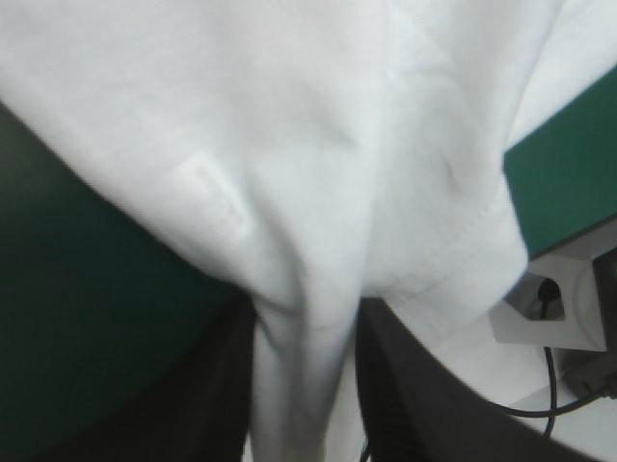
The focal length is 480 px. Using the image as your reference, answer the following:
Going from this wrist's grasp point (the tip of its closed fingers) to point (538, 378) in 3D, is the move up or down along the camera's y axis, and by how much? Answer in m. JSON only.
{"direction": "down", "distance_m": 0.100}

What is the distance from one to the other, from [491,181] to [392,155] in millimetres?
25

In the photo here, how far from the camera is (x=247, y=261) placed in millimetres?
100

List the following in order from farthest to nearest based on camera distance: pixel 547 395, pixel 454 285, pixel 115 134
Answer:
pixel 547 395, pixel 454 285, pixel 115 134

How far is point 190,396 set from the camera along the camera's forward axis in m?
0.075

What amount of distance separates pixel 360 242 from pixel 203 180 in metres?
0.038

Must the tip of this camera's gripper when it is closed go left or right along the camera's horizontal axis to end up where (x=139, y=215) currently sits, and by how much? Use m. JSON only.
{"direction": "left", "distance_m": 0.034}

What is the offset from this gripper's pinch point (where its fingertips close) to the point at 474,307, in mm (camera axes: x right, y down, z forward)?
(42, -6, 3)

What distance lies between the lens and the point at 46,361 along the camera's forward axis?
10.7 cm

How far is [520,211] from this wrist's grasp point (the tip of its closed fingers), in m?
0.062

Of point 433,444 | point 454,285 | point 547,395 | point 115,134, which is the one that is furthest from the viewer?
point 547,395

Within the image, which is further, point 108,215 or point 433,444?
point 108,215

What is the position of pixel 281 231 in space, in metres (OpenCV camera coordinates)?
(-0.005, 0.005, 0.100)

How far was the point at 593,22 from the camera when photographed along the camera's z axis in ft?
0.349

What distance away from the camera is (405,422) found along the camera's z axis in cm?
7.2

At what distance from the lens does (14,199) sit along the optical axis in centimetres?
9.1

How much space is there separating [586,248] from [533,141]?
0.133 metres

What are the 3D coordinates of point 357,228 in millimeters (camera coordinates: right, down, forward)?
(12, 5, 106)

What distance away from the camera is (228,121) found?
0.092 metres

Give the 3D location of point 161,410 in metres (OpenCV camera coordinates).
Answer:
(-0.021, 0.030, 0.071)

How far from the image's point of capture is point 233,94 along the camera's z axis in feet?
0.297

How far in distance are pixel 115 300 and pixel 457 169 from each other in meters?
0.082

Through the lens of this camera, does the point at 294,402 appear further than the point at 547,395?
No

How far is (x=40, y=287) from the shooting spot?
3.93 inches

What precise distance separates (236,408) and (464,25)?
90mm

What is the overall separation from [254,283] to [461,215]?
0.169 feet

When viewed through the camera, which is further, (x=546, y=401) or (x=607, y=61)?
(x=546, y=401)
